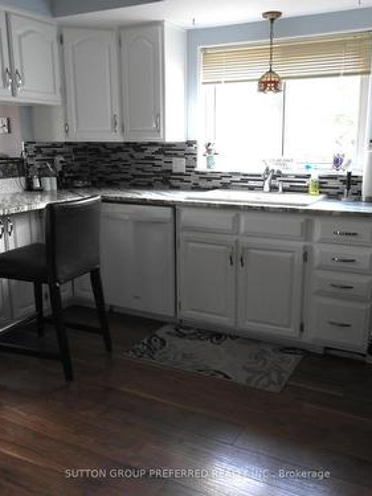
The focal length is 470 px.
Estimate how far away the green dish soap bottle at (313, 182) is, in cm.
308.4
